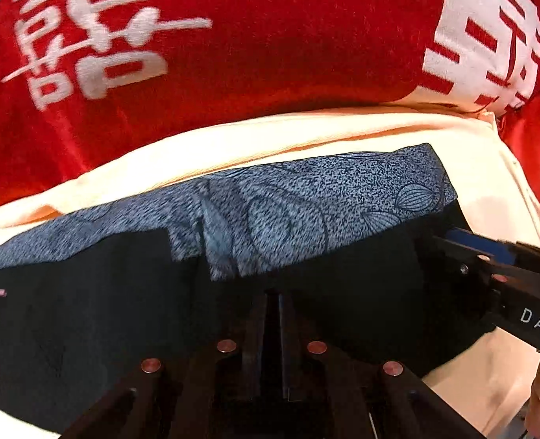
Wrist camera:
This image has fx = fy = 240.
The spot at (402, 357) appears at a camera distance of 0.133 m.
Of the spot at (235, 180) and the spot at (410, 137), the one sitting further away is the spot at (410, 137).
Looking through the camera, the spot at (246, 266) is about 0.159 m away.
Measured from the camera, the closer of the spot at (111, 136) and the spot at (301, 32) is the spot at (301, 32).
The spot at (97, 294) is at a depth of 0.145 m.
